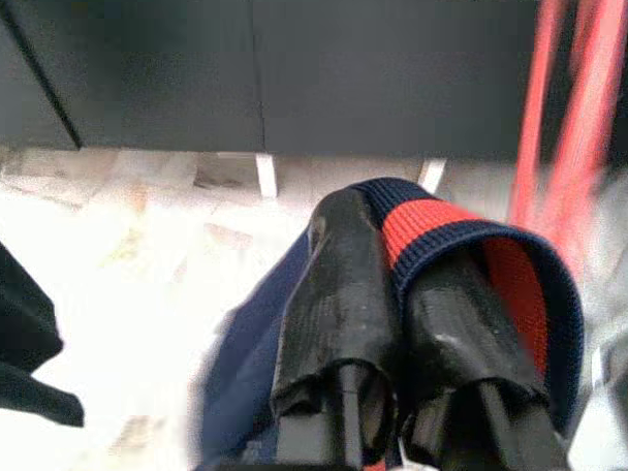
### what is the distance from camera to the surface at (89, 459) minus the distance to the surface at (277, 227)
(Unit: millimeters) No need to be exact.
-278

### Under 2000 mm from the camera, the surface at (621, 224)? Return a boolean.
True

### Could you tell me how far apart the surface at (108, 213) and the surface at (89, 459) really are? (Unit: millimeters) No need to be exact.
545

